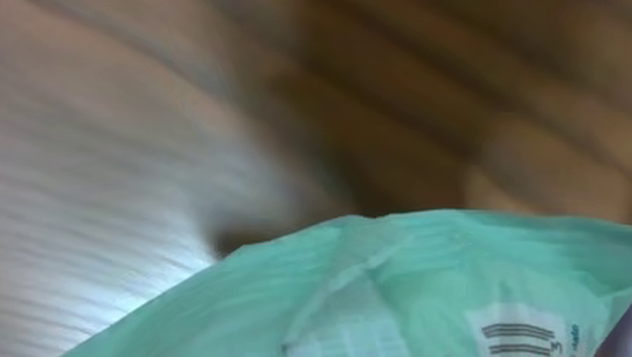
Q: Range to the point at 139,154? Roughly is fine. Reply in plain English.
A: Roughly 12 centimetres from the viewpoint.
Q: From the viewpoint of this shot, is the point at 538,280 under 3.5 centimetres away? Write 1 for yes and 0 for no.
A: 0
Q: How much extra depth does the point at 192,192 have over the point at 492,295? Roughly is fine. Reply in plain English.
A: Roughly 6 centimetres farther from the camera.
Q: Give the depth of the point at 570,157 relative to the camera. Roughly is fine. Reply in plain English.
A: The camera is 12 centimetres from the point at 570,157.
Q: How far does the camera sit from the point at 358,134? Roughly is fine. Reply in plain English.
A: That's 12 centimetres.
Q: Does the point at 208,205 fall at a range of less than 6 centimetres from the camera? Write 1 for yes and 0 for no.
A: 0
